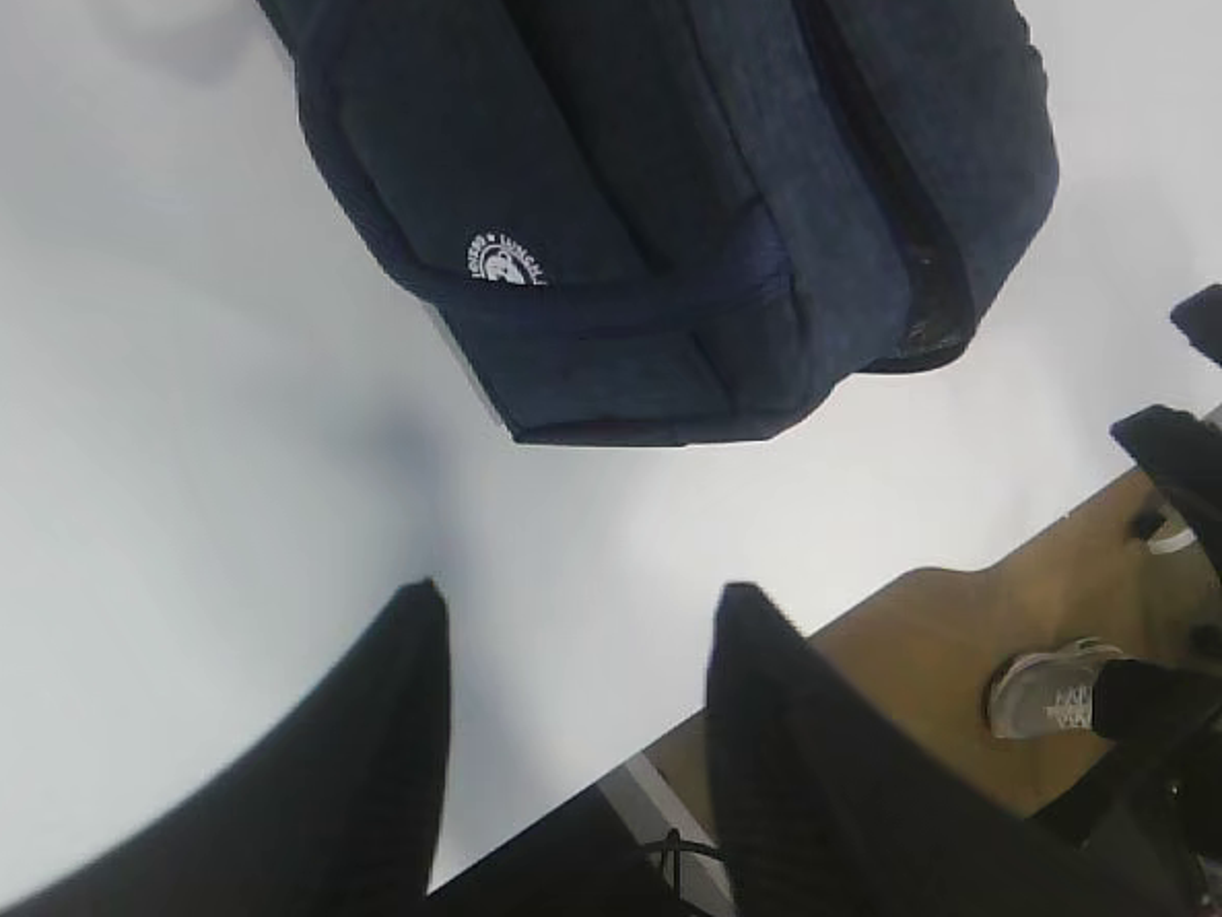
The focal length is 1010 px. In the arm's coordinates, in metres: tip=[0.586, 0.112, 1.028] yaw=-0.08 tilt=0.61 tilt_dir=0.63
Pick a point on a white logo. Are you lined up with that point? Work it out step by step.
White logo: at (495, 258)
Where the gripper would land if lowered vertically: (209, 495)
Offset right in the picture: about 0.061 m
Offset up in the picture: about 0.076 m
Picture right, in the arm's axes = (cos(yaw), sin(yaw)) = (cos(-0.08), sin(-0.08)) = (0.997, -0.080)
Picture up, in the arm's axes = (-sin(yaw), cos(yaw)) = (0.080, 0.997)
Move = offset right * picture right + offset up * picture up = 0.061 * (0.997, -0.080) + 0.076 * (0.080, 0.997) = (0.067, 0.071) m
New position = tip + move = (0.586, 0.112) + (0.067, 0.071) = (0.653, 0.183) m
Distance to move = sqrt(0.067^2 + 0.071^2) = 0.098 m
Lined up (within 0.02 m)? 0.098 >= 0.02, so no
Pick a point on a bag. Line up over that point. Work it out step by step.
Bag: at (693, 176)
Where the gripper would land if lowered vertically: (209, 495)
Offset right in the picture: about 0.085 m
Offset up in the picture: about 0.090 m
Picture right, in the arm's axes = (cos(yaw), sin(yaw)) = (cos(-0.08), sin(-0.08)) = (0.997, -0.080)
Picture up, in the arm's axes = (-sin(yaw), cos(yaw)) = (0.080, 0.997)
Move = offset right * picture right + offset up * picture up = 0.085 * (0.997, -0.080) + 0.090 * (0.080, 0.997) = (0.092, 0.083) m
New position = tip + move = (0.586, 0.112) + (0.092, 0.083) = (0.678, 0.195) m
Distance to move = sqrt(0.092^2 + 0.083^2) = 0.124 m
Lined up before the move (within 0.02 m)? 0.124 >= 0.02, so no
